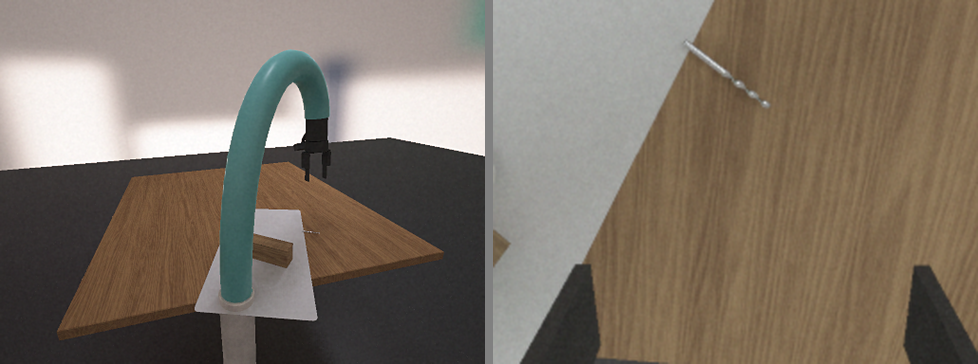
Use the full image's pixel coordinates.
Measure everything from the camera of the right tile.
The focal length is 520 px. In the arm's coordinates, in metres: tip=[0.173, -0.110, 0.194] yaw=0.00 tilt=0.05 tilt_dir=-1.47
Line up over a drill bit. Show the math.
Drill bit: pixel (723, 72)
Spot straight below the gripper: (750, 61)
Gap right in the picture: about -0.016 m
Gap up in the picture: about -0.005 m
Picture right, in the arm's axes = (cos(yaw), sin(yaw)) = (cos(0.00), sin(0.00)) = (1.000, 0.000)
Picture up, in the arm's axes = (-sin(yaw), cos(yaw)) = (0.000, 1.000)
Move = gap right * picture right + gap up * picture up = -0.016 * (1.000, 0.000) + (-0.005) * (0.000, 1.000) = (-0.016, -0.005) m
New position = tip + move = (0.173, -0.110) + (-0.016, -0.005) = (0.157, -0.115) m
Distance to move = sqrt((-0.016)^2 + (-0.005)^2) = 0.017 m
Already lined up (within 0.02 m)? 0.017 < 0.02, so yes
